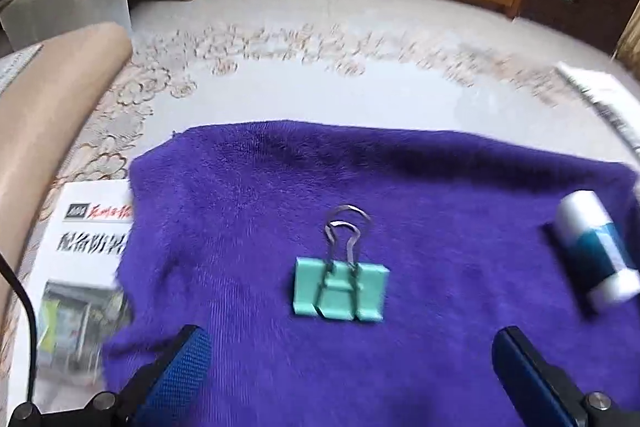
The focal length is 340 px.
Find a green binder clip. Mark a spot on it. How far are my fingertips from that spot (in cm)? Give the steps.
Where the fingertips would meet: at (350, 321), depth ≈ 13.1 cm
Green binder clip: at (334, 288), depth ≈ 15.4 cm
Ahead = object depth − fingertip depth = 15.4 − 13.1 = 2.3 cm
Right of the fingertips ≈ -0.8 cm
Down from the fingertips ≈ -0.9 cm
Total distance = √(ahead² + right² + down²) = √(2.3² + (-0.8)² + (-0.9)²) = 2.6 cm
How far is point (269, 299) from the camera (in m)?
0.160
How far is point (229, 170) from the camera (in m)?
0.178
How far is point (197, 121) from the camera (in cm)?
22.8
